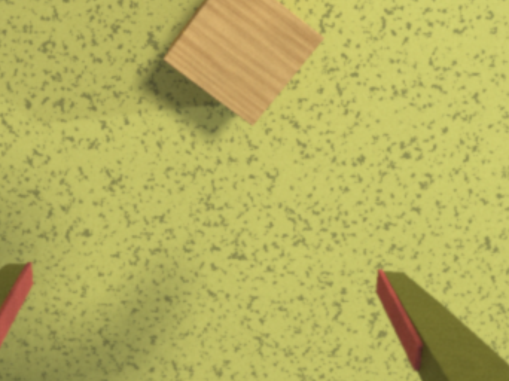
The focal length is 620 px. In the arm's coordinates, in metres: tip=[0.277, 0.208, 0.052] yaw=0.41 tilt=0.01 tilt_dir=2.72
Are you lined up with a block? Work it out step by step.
Block: at (241, 45)
Spot straight below the gripper: (209, 112)
Gap right in the image ≈ 0.012 m
Gap up in the image ≈ 0.037 m
Image right, in the arm's axes = (cos(yaw), sin(yaw)) = (cos(0.41), sin(0.41)) = (0.917, 0.399)
Image up, in the arm's axes = (-sin(yaw), cos(yaw)) = (-0.399, 0.917)
Move = gap right × image right + gap up × image up = 0.012 × (0.917, 0.399) + 0.037 × (-0.399, 0.917) = (-0.004, 0.039) m
Goal = tip + move = (0.277, 0.208) + (-0.004, 0.039) = (0.273, 0.247) m
Distance to move = √((-0.004)² + 0.039²) = 0.039 m
Lined up (within 0.02 m)? 0.039 ≥ 0.02, so no
